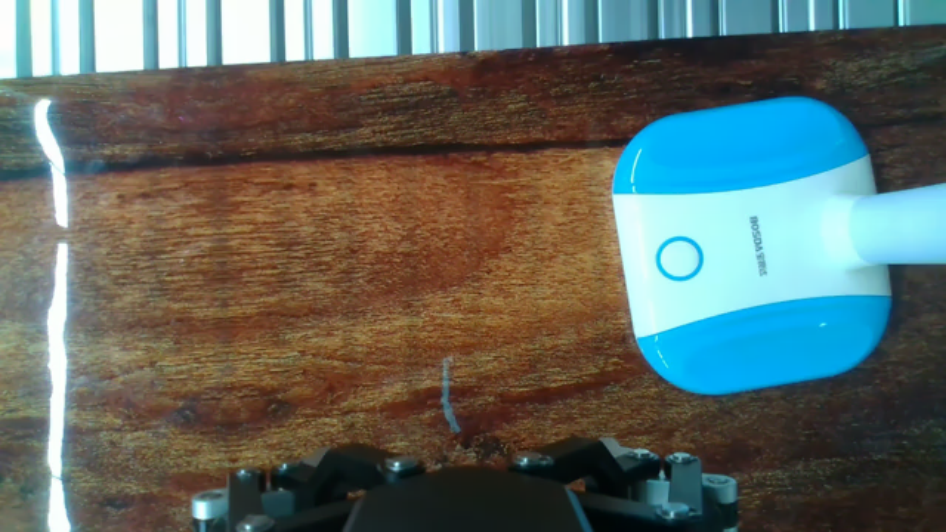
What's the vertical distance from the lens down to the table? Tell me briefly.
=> The camera is 427 mm above the table.
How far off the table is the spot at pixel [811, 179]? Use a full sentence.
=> Relative to the table, the height of the spot at pixel [811, 179] is 33 mm.
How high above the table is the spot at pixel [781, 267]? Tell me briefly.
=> The spot at pixel [781, 267] is 35 mm above the table.
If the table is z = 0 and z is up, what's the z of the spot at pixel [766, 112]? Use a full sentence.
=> Measured up from the table, the spot at pixel [766, 112] is at 21 mm.
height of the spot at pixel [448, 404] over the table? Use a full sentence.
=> Measured up from the table, the spot at pixel [448, 404] is at 0 mm.
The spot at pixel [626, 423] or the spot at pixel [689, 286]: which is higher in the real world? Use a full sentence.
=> Of the spot at pixel [626, 423] and the spot at pixel [689, 286], the spot at pixel [689, 286] is higher.
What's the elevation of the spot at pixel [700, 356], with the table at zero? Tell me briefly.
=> The spot at pixel [700, 356] is 27 mm above the table.
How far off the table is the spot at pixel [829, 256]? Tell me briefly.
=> The spot at pixel [829, 256] is 38 mm above the table.
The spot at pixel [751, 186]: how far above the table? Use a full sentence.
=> Measured up from the table, the spot at pixel [751, 186] is at 32 mm.
